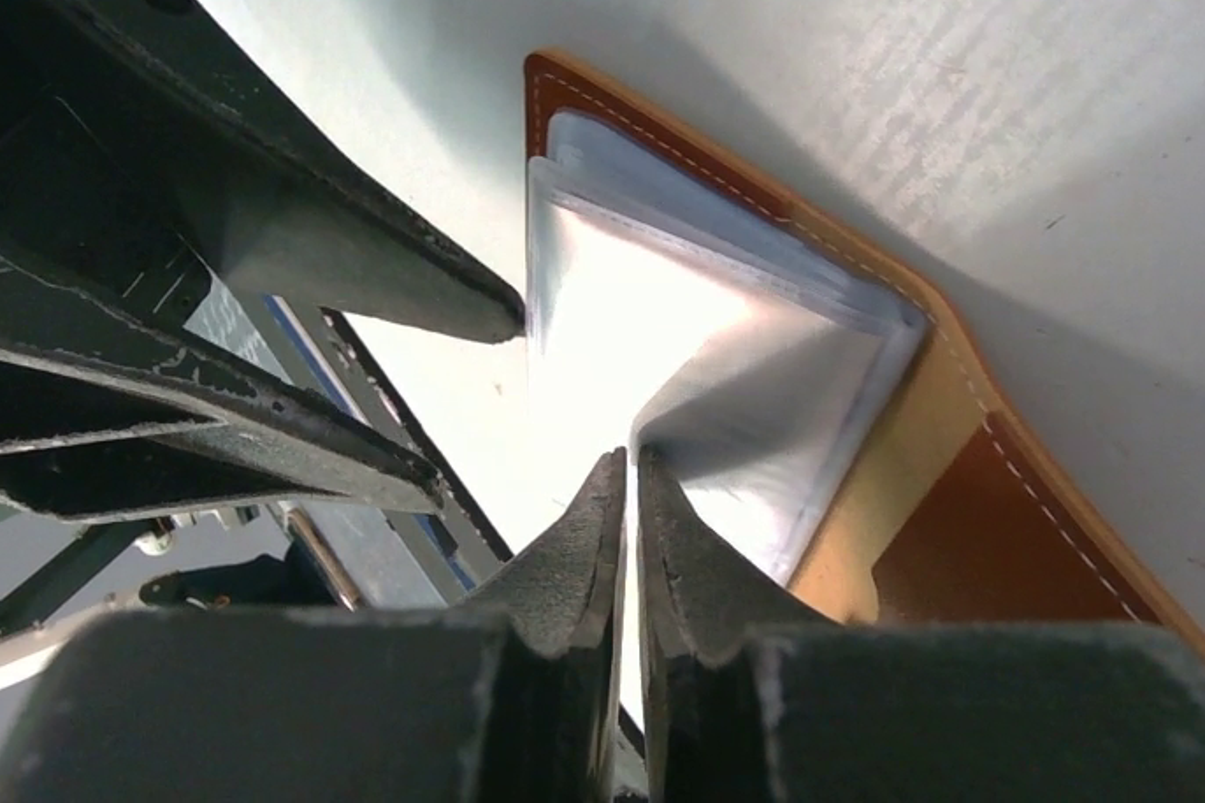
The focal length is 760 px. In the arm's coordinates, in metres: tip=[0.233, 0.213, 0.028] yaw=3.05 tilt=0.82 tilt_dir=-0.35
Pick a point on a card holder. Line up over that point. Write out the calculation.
Card holder: pixel (959, 538)
Going straight down, the gripper lands at: (696, 420)
Error right in the image ≈ 0.057 m
Error up in the image ≈ 0.013 m (as if seen from straight overhead; perspective puts the point's pixel below the landing spot)
Image right, in the arm's axes = (cos(yaw), sin(yaw)) = (cos(3.05), sin(3.05)) = (-0.996, 0.091)
Image up, in the arm's axes = (-sin(yaw), cos(yaw)) = (-0.091, -0.996)
Move = error right * image right + error up * image up = 0.057 * (-0.996, 0.091) + 0.013 * (-0.091, -0.996) = (-0.058, -0.008) m
New position = tip + move = (0.233, 0.213) + (-0.058, -0.008) = (0.175, 0.205) m
Distance to move = sqrt((-0.058)^2 + (-0.008)^2) = 0.059 m
Lined up to begin with (within 0.02 m)? 0.059 >= 0.02, so no
